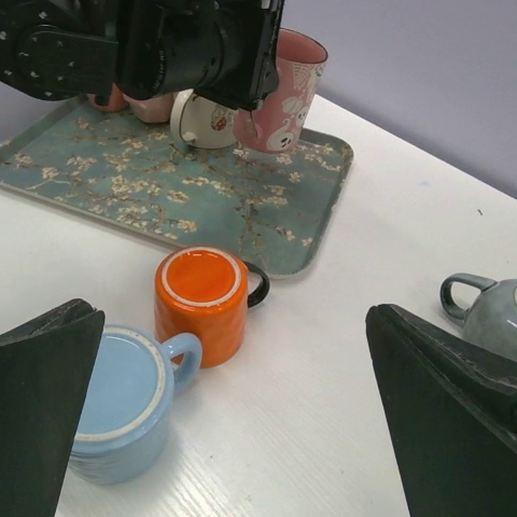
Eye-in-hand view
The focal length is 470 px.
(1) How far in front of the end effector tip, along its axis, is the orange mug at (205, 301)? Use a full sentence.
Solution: Looking down the gripper's axis, the fingertips are behind the orange mug at (205, 301) by 0.139m.
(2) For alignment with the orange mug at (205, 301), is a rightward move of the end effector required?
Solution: No
